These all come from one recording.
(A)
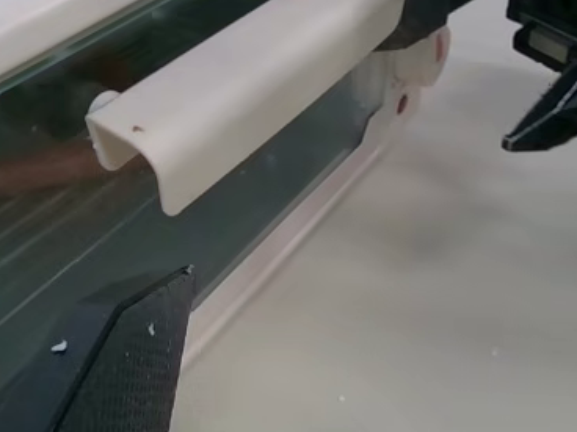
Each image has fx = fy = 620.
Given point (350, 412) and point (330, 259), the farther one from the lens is point (330, 259).
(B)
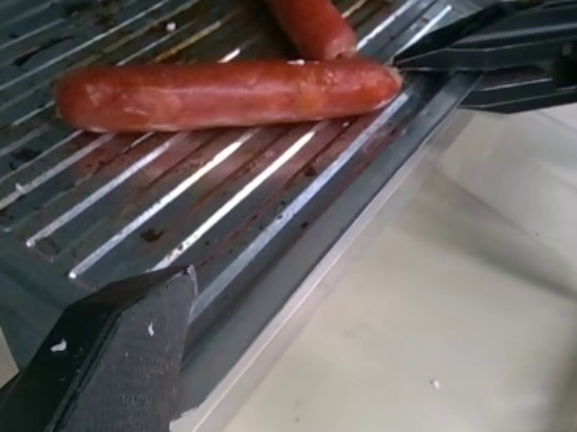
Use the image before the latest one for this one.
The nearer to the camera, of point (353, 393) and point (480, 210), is point (353, 393).
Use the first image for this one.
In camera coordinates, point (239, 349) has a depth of 12 inches.
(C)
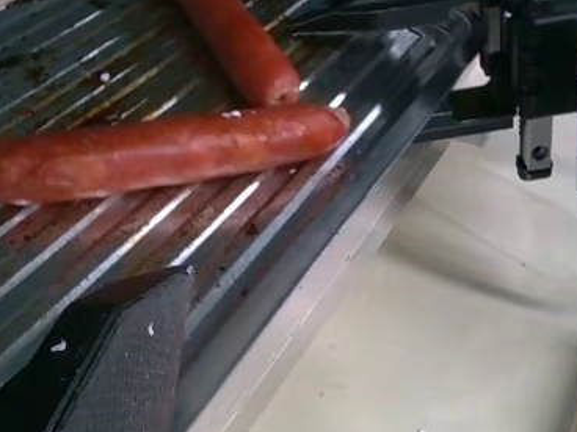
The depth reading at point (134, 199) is 7 inches.
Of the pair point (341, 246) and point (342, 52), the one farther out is point (342, 52).
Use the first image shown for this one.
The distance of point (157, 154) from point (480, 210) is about 9 inches.
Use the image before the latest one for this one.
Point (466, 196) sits 11 inches from the camera.
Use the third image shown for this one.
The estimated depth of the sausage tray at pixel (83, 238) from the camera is 7 inches.
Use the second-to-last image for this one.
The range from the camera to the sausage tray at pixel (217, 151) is 8 inches.
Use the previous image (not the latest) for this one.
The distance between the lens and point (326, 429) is 8 inches.
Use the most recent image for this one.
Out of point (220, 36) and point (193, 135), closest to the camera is point (193, 135).
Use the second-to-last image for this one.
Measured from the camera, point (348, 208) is 8 inches away.
